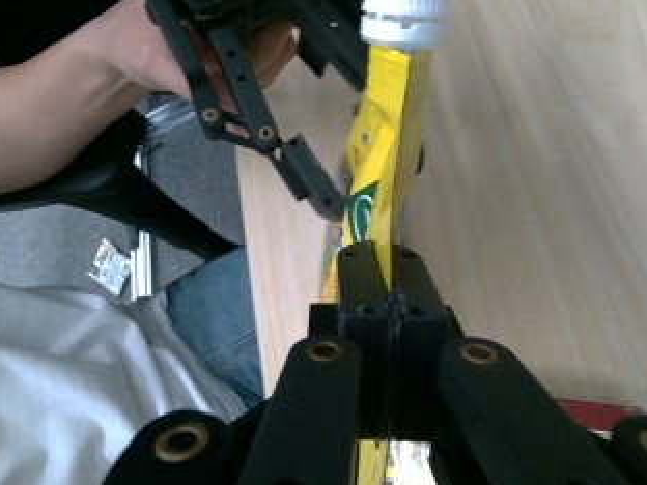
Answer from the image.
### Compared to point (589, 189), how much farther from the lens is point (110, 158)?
15.8 centimetres

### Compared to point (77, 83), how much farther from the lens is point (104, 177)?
5.7 centimetres

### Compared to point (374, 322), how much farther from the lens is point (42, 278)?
153.1 centimetres

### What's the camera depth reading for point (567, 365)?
21.4 centimetres

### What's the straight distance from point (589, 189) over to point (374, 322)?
19.7 centimetres

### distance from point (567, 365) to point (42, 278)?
179.0 centimetres

